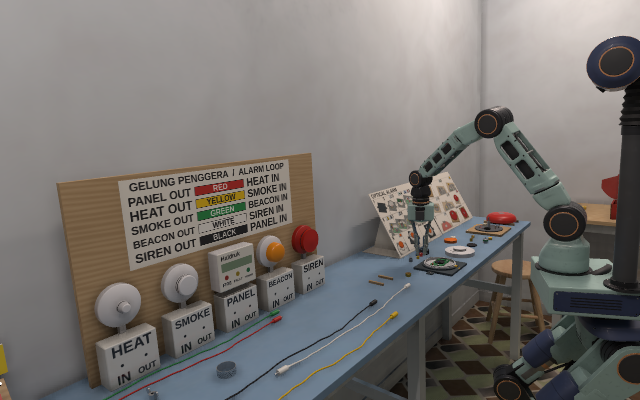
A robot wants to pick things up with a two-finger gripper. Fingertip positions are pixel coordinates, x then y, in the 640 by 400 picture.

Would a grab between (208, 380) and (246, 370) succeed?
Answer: Yes

